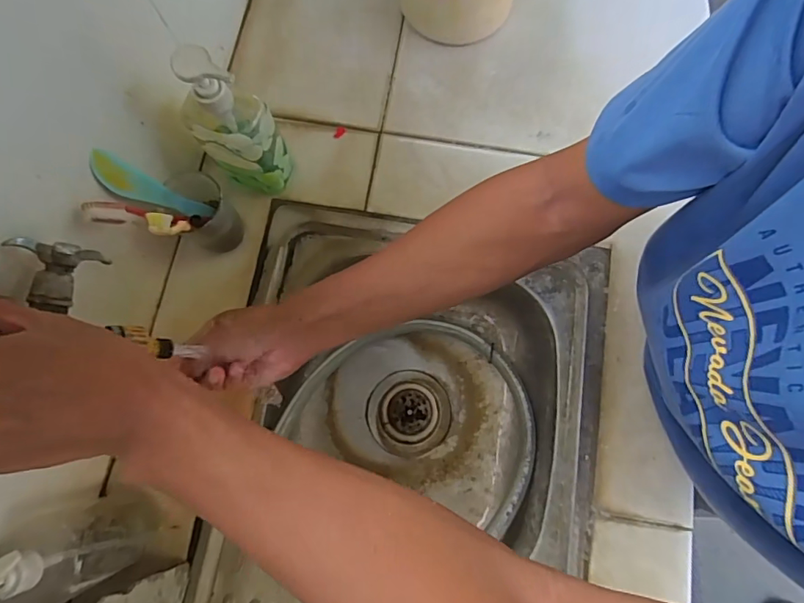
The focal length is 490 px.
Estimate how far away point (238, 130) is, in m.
0.475
